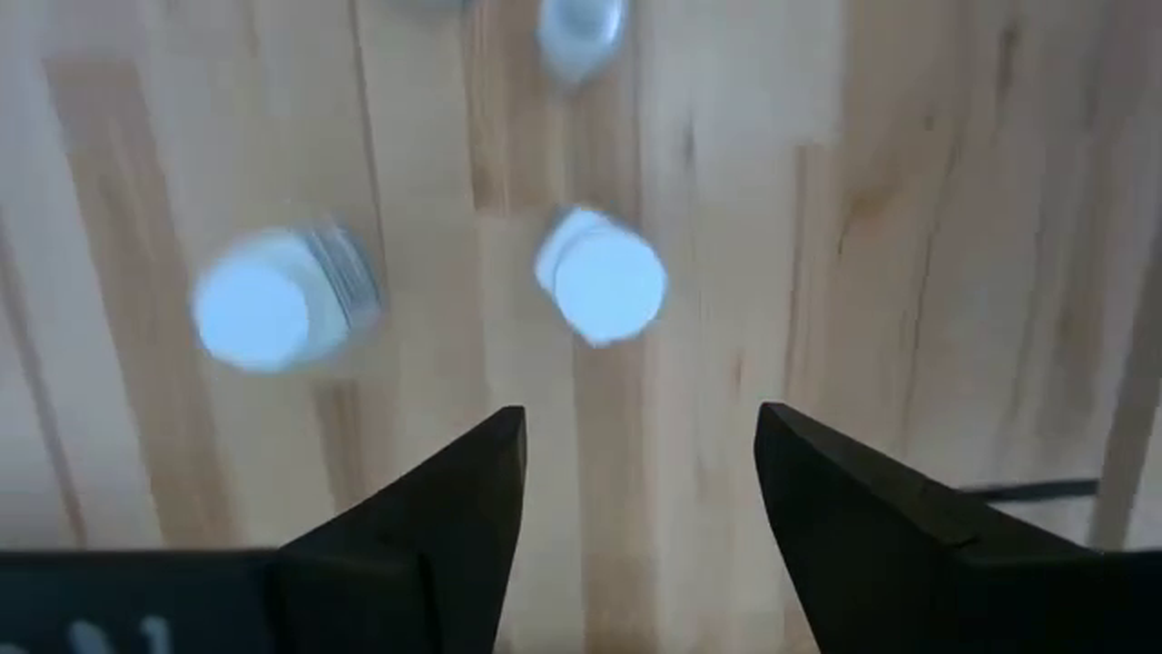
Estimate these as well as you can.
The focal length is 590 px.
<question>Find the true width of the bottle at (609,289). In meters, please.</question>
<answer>My estimate is 0.051 m.</answer>
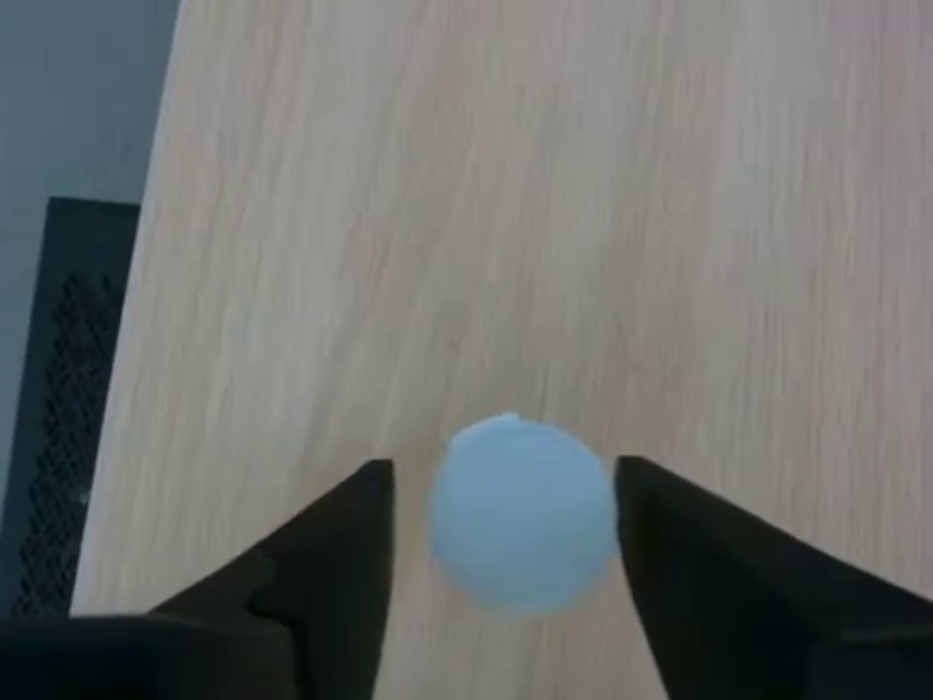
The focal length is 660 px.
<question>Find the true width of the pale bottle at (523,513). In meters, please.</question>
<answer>My estimate is 0.026 m.</answer>
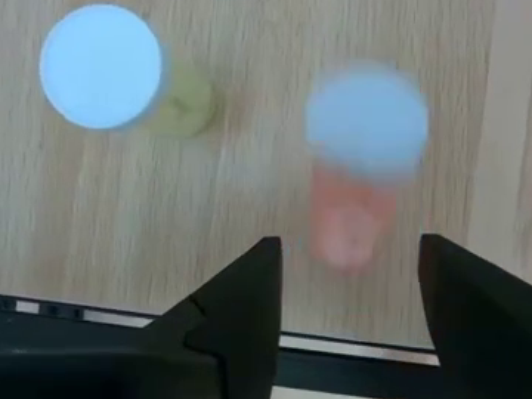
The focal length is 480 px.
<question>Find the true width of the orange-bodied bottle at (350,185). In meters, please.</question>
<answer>My estimate is 0.034 m.</answer>
